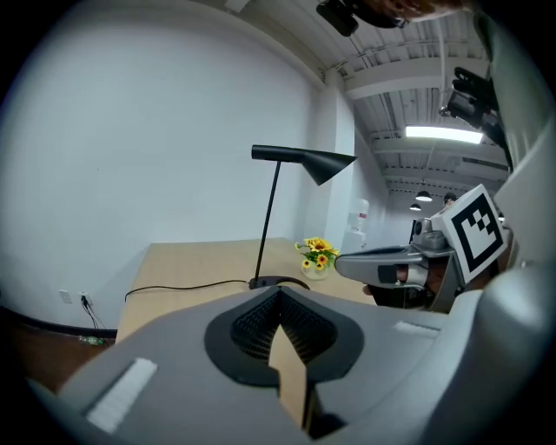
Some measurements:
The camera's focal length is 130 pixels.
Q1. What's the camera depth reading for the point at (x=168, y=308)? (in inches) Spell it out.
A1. Nine inches

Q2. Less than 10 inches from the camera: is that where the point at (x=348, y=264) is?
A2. Yes

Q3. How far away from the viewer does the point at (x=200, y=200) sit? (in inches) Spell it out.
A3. Twenty-seven inches

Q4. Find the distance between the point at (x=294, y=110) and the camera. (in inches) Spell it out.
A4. Thirty-nine inches

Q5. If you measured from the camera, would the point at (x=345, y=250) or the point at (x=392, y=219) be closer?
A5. The point at (x=345, y=250)

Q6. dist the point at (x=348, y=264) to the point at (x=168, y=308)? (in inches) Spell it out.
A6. Sixteen inches

